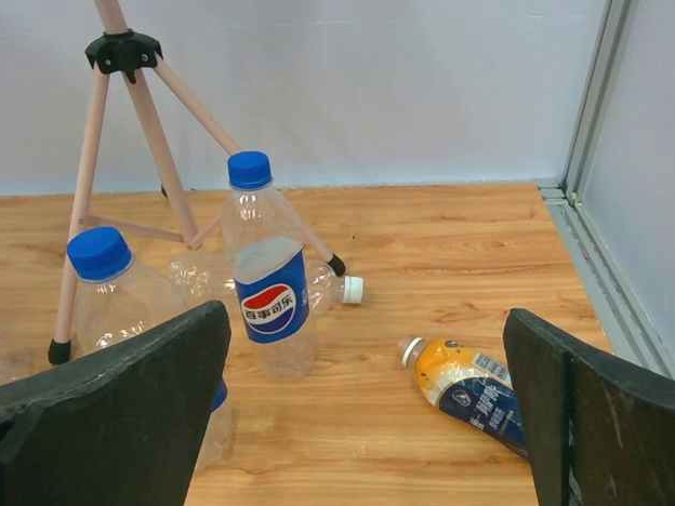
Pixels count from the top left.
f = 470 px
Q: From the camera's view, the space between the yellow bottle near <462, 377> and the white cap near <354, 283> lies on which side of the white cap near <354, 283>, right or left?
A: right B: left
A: A
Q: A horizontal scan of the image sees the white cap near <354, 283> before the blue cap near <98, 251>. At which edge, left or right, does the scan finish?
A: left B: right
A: A
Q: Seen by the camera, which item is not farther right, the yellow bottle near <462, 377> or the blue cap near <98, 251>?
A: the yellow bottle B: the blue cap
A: B
